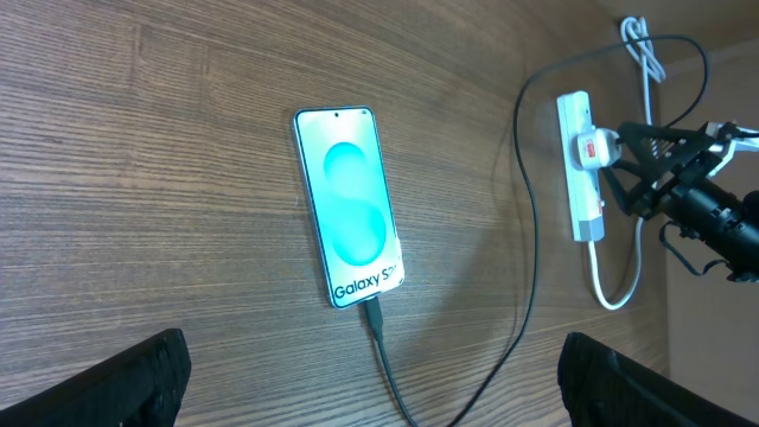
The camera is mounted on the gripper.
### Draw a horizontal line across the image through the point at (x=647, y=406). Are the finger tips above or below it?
above

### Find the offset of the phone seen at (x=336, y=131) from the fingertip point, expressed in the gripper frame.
1 in to the left, 0 in up, 8 in forward

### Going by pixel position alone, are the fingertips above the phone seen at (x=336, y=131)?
no

